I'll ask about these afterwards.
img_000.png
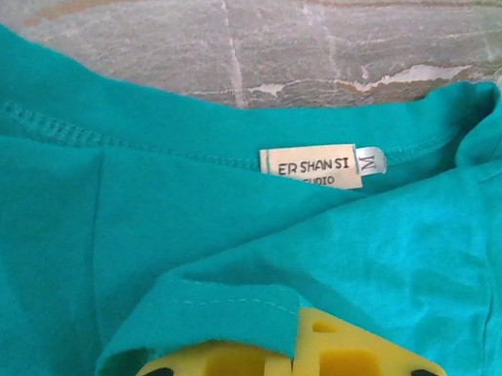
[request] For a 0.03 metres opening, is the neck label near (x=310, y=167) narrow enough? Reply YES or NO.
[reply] YES.
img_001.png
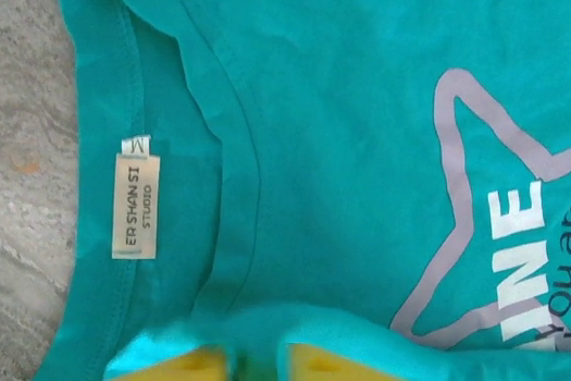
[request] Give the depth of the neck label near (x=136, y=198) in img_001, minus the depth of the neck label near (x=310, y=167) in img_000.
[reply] 0.037 metres.
